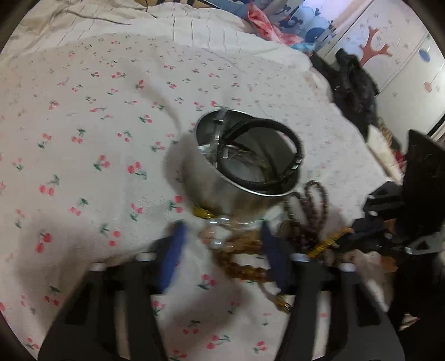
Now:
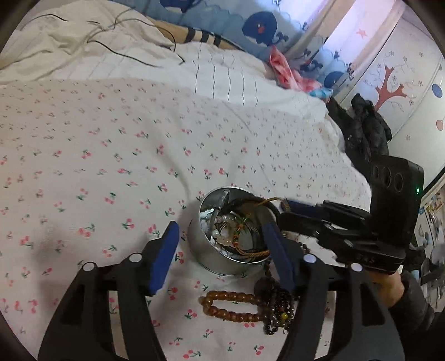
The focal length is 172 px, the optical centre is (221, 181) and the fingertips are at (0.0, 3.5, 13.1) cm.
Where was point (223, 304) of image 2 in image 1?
[245, 259]
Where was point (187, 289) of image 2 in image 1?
[196, 246]
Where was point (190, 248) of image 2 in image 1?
[189, 190]
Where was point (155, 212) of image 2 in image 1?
[138, 147]
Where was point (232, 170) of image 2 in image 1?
[225, 103]
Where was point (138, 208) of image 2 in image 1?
[115, 142]
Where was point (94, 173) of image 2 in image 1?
[61, 119]
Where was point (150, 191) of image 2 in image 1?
[130, 125]
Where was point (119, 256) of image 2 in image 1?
[92, 211]
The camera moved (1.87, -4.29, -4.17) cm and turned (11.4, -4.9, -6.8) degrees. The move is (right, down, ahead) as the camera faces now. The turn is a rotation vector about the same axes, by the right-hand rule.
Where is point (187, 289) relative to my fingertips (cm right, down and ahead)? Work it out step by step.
Same point in image 1: (196, 246)
Lens distortion: too large to triangulate
Depth by eye ≈ 14.4 cm
Right of the camera ≈ -3.4 cm
Down from the camera ≈ 10.8 cm
From the fingertips = (right, down, depth) - fingertips = (-3.4, 10.8, 14.4) - (0.0, 3.5, 13.1) = (-3.4, 7.3, 1.3) cm
Is that point where the fingertips would close? no
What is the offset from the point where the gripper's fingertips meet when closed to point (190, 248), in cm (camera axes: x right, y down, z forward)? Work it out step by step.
Same point in image 1: (189, 190)
Lens distortion: too large to triangulate
Depth by eye ≈ 18.2 cm
Right of the camera ≈ -3.5 cm
Down from the camera ≈ 7.6 cm
From the fingertips = (right, down, depth) - fingertips = (-3.5, 7.6, 18.2) - (0.0, 3.5, 13.1) = (-3.5, 4.1, 5.1) cm
Is that point where the fingertips would close? no
